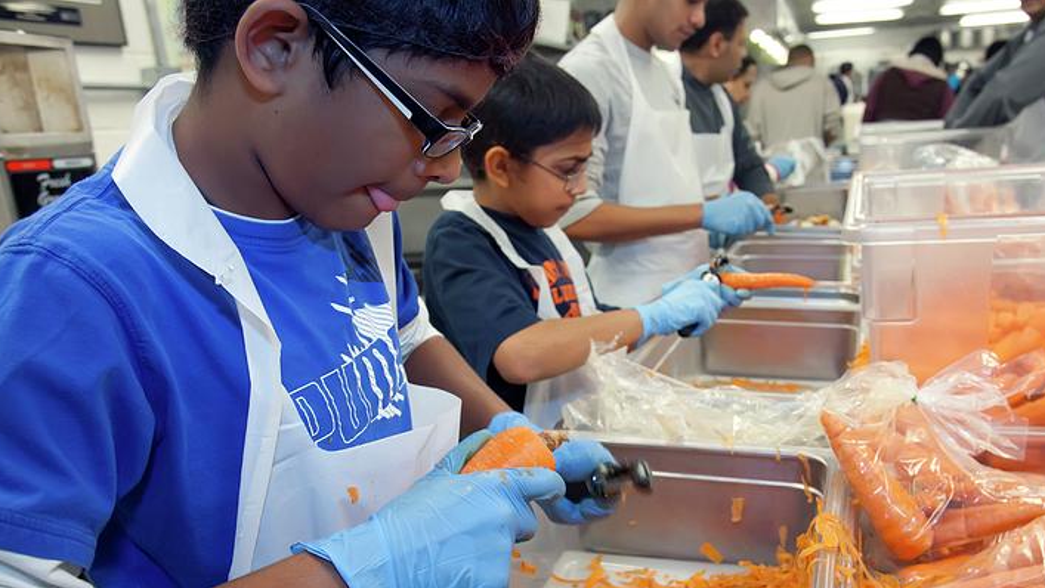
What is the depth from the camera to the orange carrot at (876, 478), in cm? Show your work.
Edges: (824, 411), (923, 555)
True size across the view ~ 24.5 cm
Apparent size = sqrt((923 - 824)**2 + (555 - 411)**2) = 175 px
Focal length ~ 780 px
Distance from the camera = focal length * true size / apparent size = 780 * 24.5 / 175 = 109.2 cm
